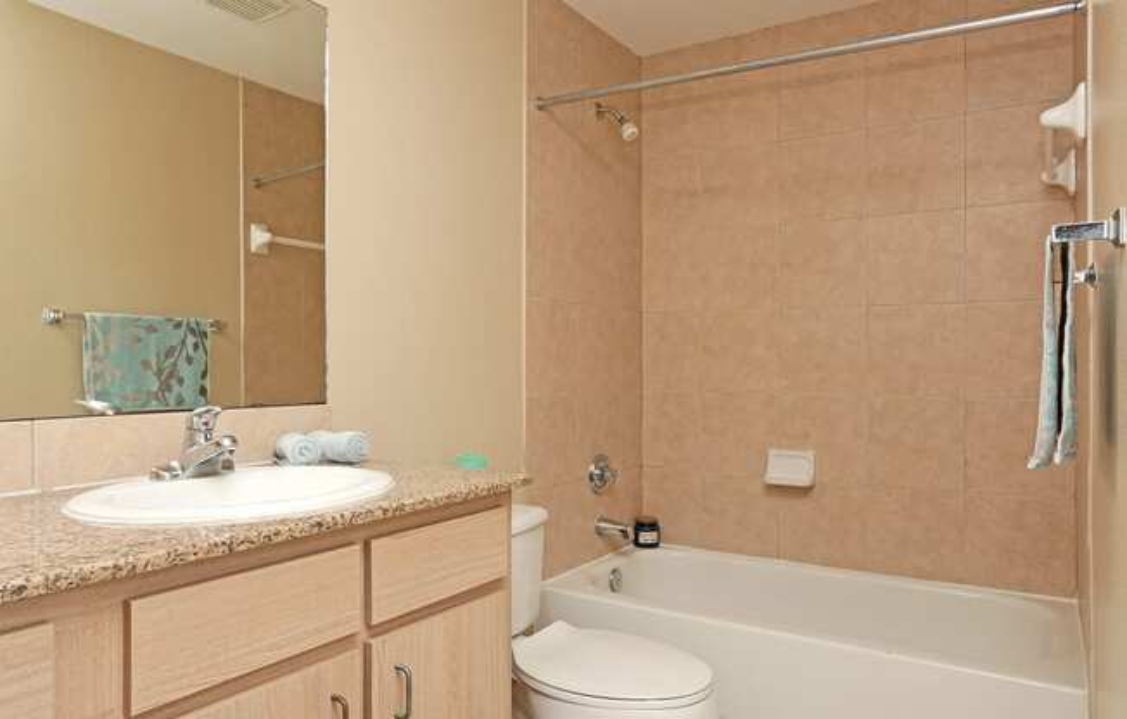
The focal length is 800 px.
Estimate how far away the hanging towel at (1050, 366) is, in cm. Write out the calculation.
Edges: (1068, 241), (1049, 467)
Physical size ≈ 33.2 cm
Apparent size = √((1068 − 1049)² + (467 − 241)²) = 227 px
Distance = focal length × physical size ÷ apparent size = 800 × 33.2 ÷ 227 = 117.0 cm
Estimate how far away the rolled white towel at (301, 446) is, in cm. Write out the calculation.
Edges: (274, 448), (320, 448)
Physical size ≈ 9.2 cm
Apparent size = 320 − 274 = 46 px
Distance = focal length × physical size ÷ apparent size = 800 × 9.2 ÷ 46 = 160.0 cm
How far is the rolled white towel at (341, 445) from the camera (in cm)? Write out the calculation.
Edges: (317, 446), (370, 446)
Physical size ≈ 10.7 cm
Apparent size = 370 − 317 = 53 px
Distance = focal length × physical size ÷ apparent size = 800 × 10.7 ÷ 53 = 161.5 cm
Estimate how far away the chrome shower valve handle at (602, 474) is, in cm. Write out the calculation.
Edges: (601, 453), (601, 493)
Physical size ≈ 14.2 cm
Apparent size = 493 − 453 = 40 px
Distance = focal length × physical size ÷ apparent size = 800 × 14.2 ÷ 40 = 284.0 cm
